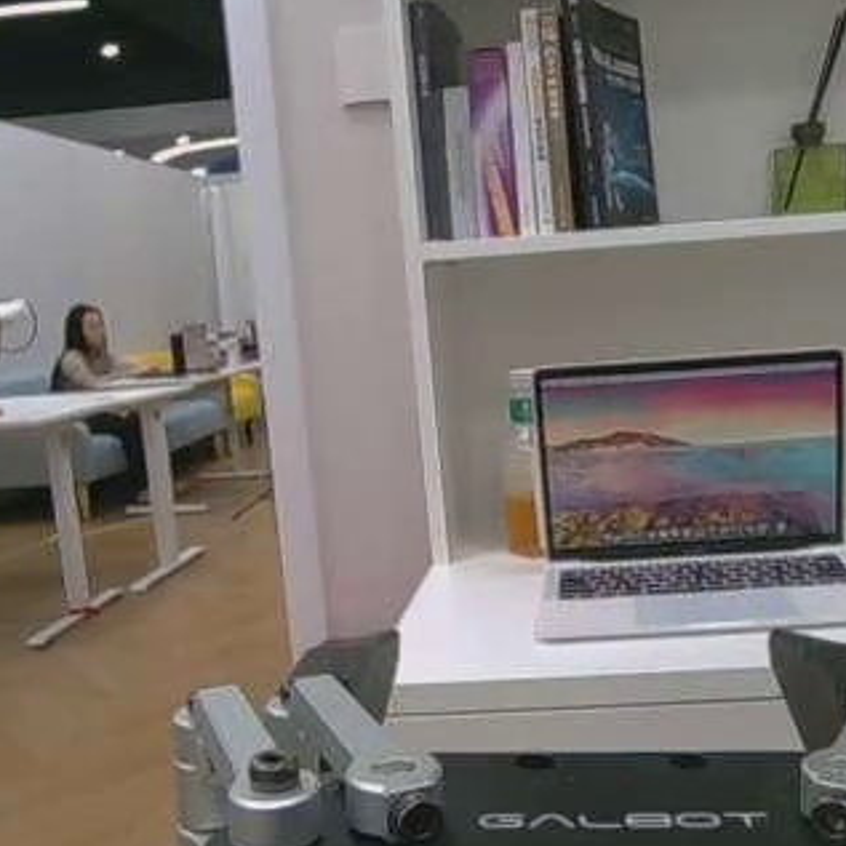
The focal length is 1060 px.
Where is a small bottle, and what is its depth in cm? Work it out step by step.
Pixel: (516, 439)
Endpoints: (514, 372), (525, 555)
Span in the image = sqrt((525 - 514)**2 + (555 - 372)**2) = 183 px
Actual span ~ 18.7 cm
Distance from the camera = focal length * actual span / span in the image = 1060 * 18.7 / 183 = 108.3 cm
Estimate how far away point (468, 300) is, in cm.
126.3
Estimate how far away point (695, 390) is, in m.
0.962
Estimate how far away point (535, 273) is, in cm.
124.0
